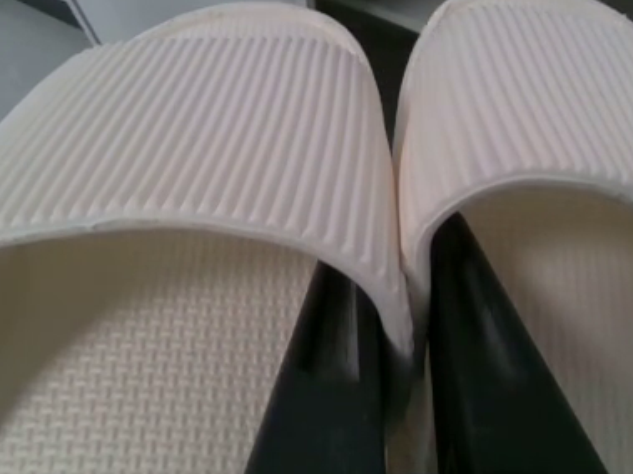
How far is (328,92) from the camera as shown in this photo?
0.426ft

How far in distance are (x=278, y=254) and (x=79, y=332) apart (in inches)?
1.96

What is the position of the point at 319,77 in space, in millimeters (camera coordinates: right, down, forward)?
(1, -40, 136)

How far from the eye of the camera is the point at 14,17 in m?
1.338

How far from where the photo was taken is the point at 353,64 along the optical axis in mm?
148

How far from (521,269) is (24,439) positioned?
116 millimetres

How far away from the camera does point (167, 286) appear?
0.451 ft

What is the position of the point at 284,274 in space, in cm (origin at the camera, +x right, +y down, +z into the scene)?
(-0.8, 0.9, 13.9)

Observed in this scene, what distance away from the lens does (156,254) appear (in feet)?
0.461

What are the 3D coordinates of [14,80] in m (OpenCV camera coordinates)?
(-0.670, -0.348, 1.269)

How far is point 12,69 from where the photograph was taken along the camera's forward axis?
1.282 meters

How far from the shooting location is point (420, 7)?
43.8 centimetres

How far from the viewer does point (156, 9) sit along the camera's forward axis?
19.57 inches

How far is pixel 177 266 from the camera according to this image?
140 millimetres
